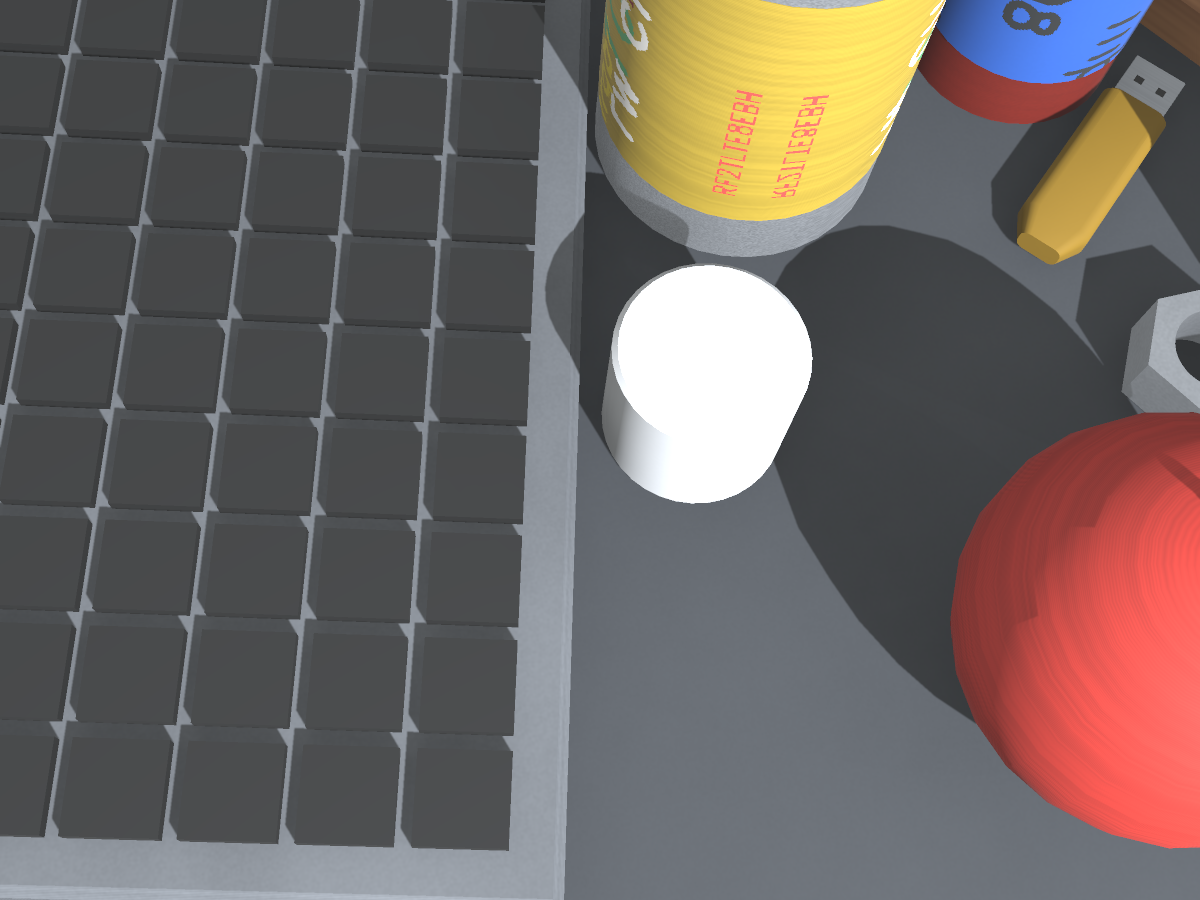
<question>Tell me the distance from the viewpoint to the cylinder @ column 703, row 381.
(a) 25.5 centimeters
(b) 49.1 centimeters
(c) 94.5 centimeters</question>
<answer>(a)</answer>
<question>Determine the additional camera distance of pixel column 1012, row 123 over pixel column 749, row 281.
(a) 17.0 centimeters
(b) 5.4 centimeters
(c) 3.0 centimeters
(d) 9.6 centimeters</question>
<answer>(b)</answer>
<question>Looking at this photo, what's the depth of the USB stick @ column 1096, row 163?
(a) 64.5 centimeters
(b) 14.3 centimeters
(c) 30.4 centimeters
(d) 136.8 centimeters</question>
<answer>(c)</answer>
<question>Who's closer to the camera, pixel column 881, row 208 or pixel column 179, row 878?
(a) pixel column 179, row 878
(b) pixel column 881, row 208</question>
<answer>(a)</answer>
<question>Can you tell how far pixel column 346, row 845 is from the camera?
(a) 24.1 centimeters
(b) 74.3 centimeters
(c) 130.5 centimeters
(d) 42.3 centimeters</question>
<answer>(a)</answer>
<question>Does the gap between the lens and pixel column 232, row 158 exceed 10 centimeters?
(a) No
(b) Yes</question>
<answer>(b)</answer>
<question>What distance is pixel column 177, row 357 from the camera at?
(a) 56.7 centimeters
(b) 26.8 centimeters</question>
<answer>(b)</answer>
